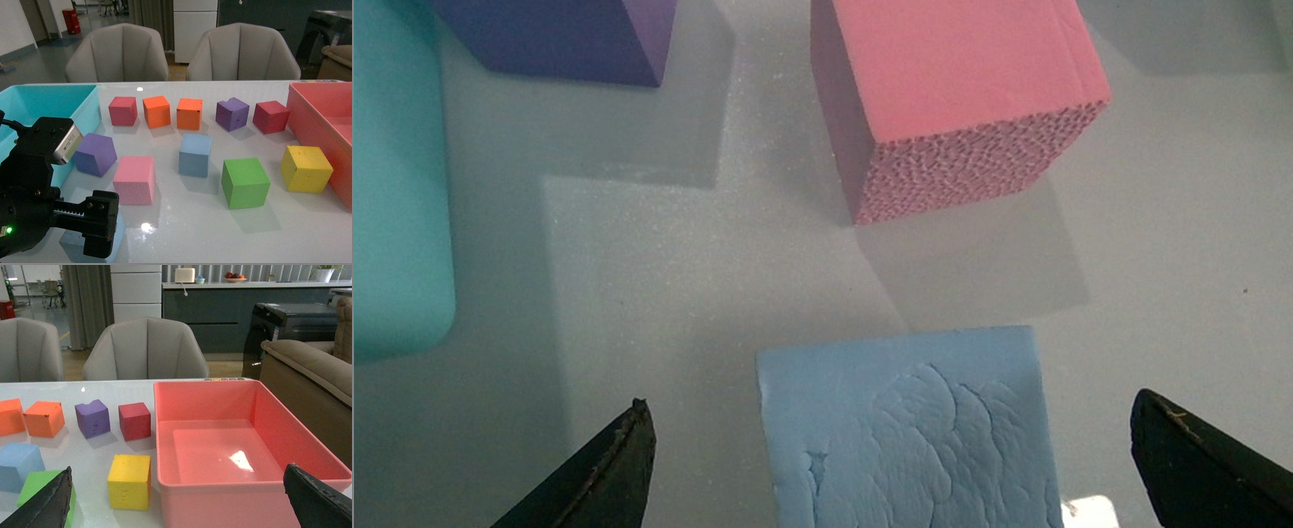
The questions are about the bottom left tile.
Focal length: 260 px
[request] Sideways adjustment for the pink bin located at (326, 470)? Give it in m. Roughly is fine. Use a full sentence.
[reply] Relative to the jaws, the side-to-side position of the pink bin located at (326, 470) is 0.25 metres to the right.
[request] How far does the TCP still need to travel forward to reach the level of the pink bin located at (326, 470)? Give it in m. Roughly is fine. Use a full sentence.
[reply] The approach-axis offset between the TCP and the pink bin located at (326, 470) is 0.20 metres.
